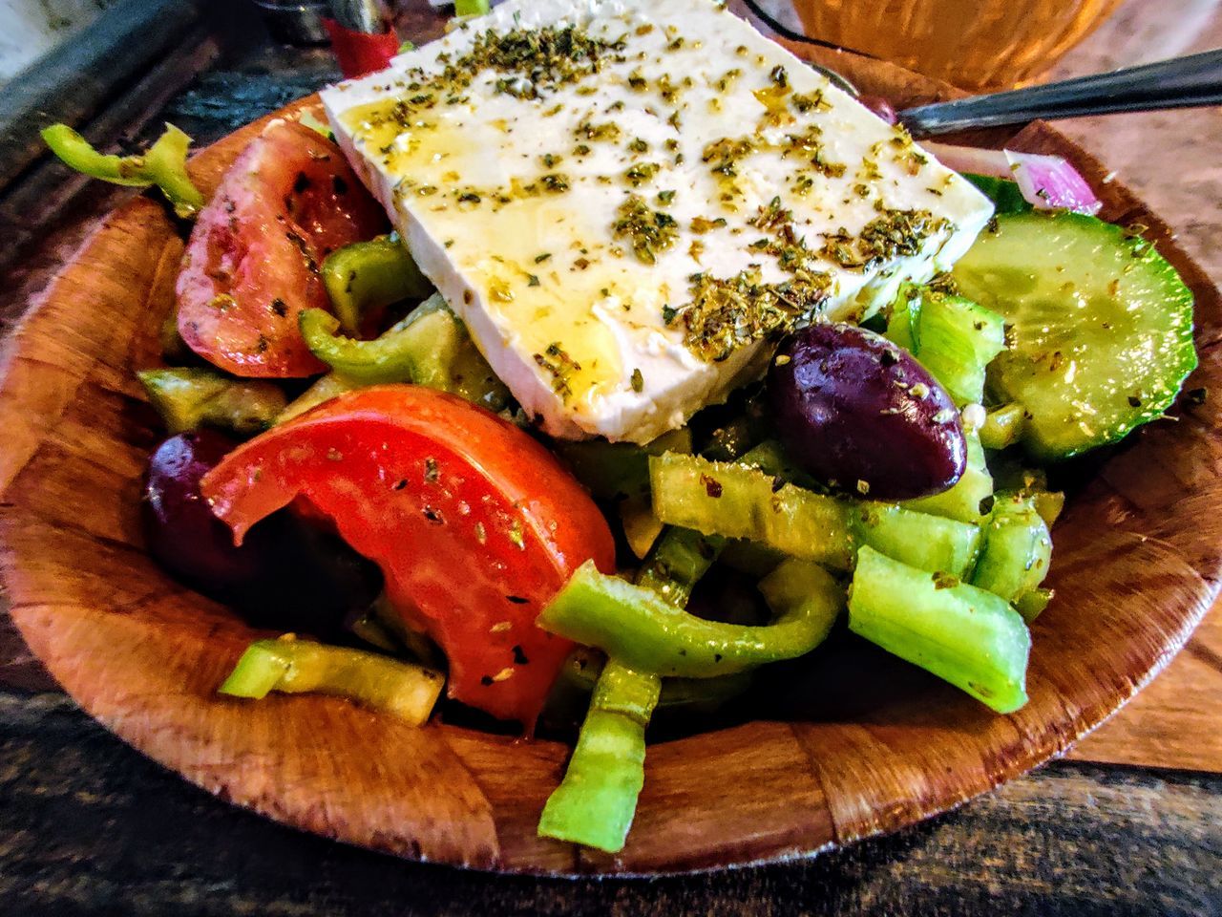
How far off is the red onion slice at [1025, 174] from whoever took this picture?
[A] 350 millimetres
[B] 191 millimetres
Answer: B
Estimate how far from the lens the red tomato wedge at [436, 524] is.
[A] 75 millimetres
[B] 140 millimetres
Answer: B
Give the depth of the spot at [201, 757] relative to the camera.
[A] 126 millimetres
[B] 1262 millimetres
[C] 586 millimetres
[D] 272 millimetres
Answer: A
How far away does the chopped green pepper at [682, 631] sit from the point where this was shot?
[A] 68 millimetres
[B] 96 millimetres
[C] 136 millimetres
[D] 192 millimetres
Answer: C
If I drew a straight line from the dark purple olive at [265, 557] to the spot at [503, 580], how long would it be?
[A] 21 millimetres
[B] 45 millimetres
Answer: B
